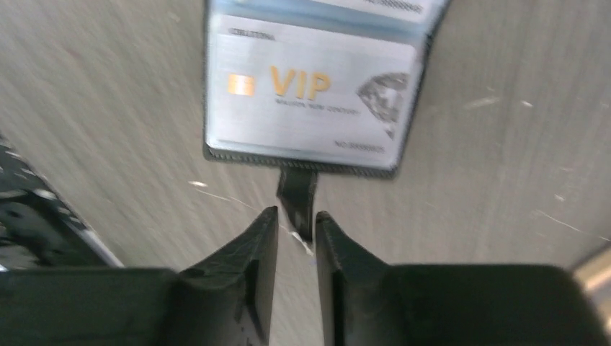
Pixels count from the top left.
The horizontal offset in the image from the tool tip to the whitish VIP card near column 313, row 88 is 0.8 centimetres to the right.
Along where the gripper points, the separation between its tips and the whitish VIP card near column 313, row 88 is 4.3 centimetres.
